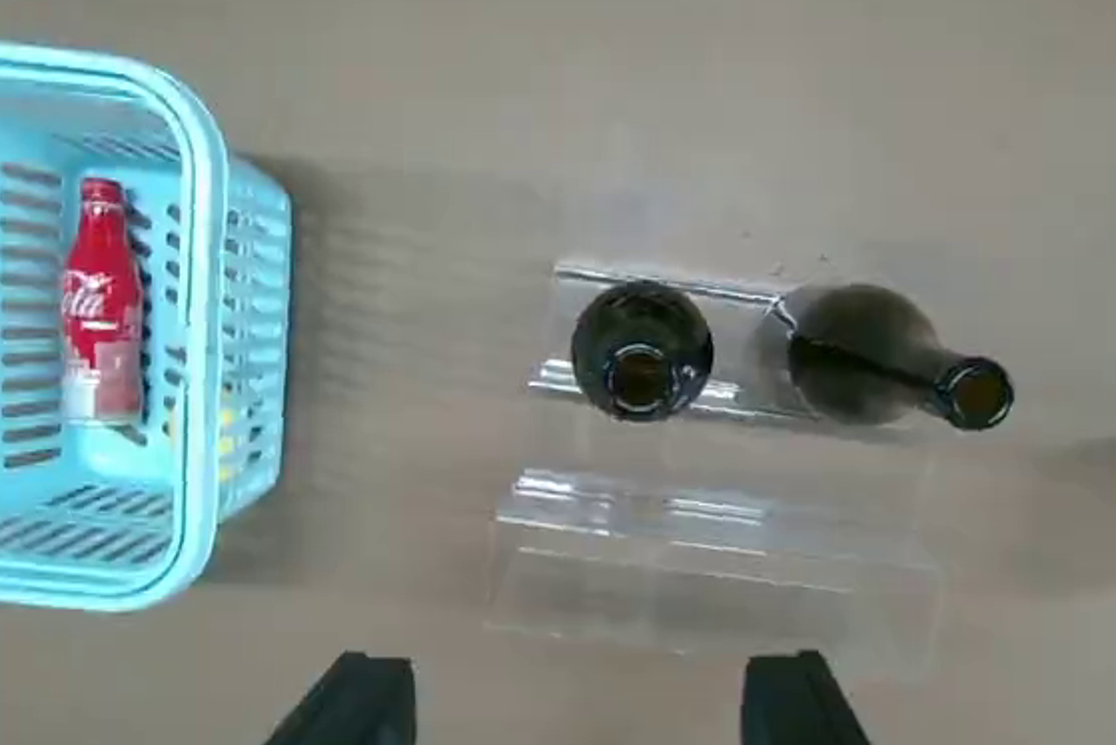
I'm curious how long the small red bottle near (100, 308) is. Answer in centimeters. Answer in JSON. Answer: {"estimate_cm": 18.5}
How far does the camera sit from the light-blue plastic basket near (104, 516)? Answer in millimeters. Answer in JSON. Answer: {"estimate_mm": 564}
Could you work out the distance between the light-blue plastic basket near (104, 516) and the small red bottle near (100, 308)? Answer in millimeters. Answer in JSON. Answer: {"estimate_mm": 155}
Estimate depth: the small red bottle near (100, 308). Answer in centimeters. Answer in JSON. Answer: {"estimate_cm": 57.4}
